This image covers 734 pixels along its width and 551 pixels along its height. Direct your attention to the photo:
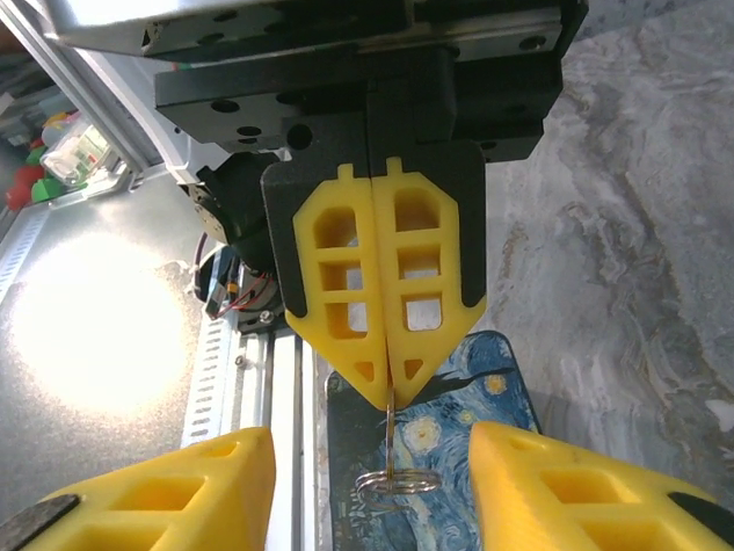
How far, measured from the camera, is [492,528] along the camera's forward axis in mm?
79

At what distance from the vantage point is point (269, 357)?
0.44 metres

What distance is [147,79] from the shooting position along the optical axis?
1.121 ft

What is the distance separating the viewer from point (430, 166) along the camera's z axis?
3.99 inches

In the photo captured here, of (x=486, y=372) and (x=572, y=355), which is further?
(x=572, y=355)

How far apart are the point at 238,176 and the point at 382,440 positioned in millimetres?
259

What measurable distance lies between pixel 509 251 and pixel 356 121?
0.36 metres

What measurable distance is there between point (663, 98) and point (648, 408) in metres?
0.38

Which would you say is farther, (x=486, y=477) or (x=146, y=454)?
(x=146, y=454)

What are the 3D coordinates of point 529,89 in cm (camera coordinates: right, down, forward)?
(4.3, -4.9, 12.0)

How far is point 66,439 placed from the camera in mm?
449

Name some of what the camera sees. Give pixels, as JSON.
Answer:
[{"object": "key", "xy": [391, 443]}]

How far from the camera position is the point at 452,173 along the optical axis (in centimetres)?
10.1

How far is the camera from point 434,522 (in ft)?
0.80

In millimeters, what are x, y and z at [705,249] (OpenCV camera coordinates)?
(286, -22, 377)

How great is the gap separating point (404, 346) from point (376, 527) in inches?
7.16

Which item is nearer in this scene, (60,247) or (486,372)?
(486,372)

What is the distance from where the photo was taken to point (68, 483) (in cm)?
41.6
